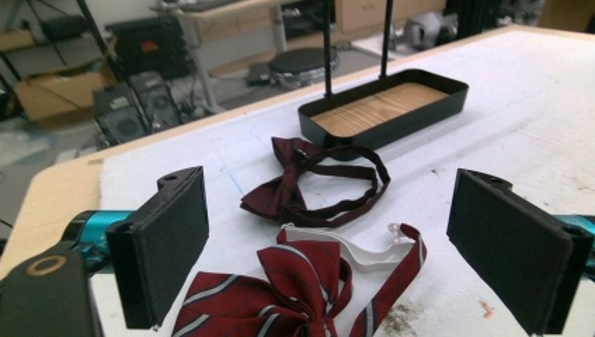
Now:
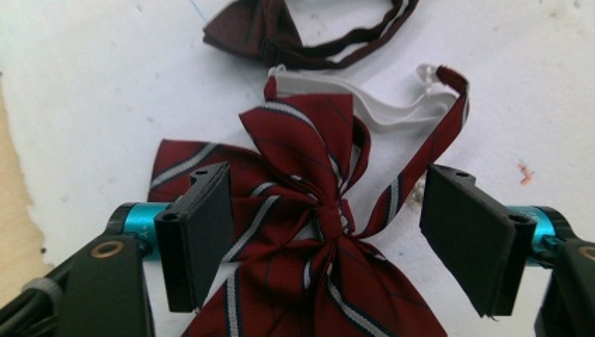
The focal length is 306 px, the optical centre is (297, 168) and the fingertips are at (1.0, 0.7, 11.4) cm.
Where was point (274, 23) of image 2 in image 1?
[288, 196]
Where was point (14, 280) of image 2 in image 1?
out of view
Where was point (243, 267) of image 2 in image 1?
out of view
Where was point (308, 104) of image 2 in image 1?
[306, 247]
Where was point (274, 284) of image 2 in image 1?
out of view
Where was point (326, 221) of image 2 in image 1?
[313, 333]
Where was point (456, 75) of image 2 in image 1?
[412, 228]
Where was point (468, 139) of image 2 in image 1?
[434, 279]
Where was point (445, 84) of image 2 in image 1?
[409, 237]
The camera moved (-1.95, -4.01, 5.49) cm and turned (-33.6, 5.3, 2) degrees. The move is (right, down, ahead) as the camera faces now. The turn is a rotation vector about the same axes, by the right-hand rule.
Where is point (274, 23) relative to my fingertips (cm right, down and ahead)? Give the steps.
In image 1: (288, 196)
Lens distortion: small
Without the rotation = (288, 196) rotated by (33.6, -5.3, -2) degrees = (253, 3)
Shift in x = 253 − 274 = -21 px
Pixels from centre = 253 − 297 = -44 px
Depth = (focal length × move right − pixels from centre × move ahead) ÷ shift = (306 × (-1.95) − (-44) × 5.49) ÷ (-21) = (-596.7 − (-241.56)) ÷ (-21) = -355.14 ÷ (-21) = 16.9 cm
Right of the camera = (x − centre x) × depth ÷ focal length = (274 − 297) × 16.9 ÷ 306 = -1.3 cm
Down from the camera = (y − centre y) × depth ÷ focal length = (23 − 168) × 16.9 ÷ 306 = -8.0 cm
From the fingertips = (right, down, depth) − fingertips = (-1.3, -8.0, 16.9) − (1.0, 0.7, 11.4) = (-2.3, -8.7, 5.5) cm
Between the fingers? no
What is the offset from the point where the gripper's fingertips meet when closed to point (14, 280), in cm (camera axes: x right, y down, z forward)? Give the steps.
In image 1: out of view, so can't triangulate
Depth by eye ≈ 15.6 cm
Right of the camera ≈ -14.6 cm
Down from the camera ≈ 5.8 cm
From the fingertips = (right, down, depth) − fingertips = (-14.6, 5.8, 15.6) − (1.0, 0.7, 11.4) = (-15.6, 5.1, 4.2) cm
Between the fingers? no
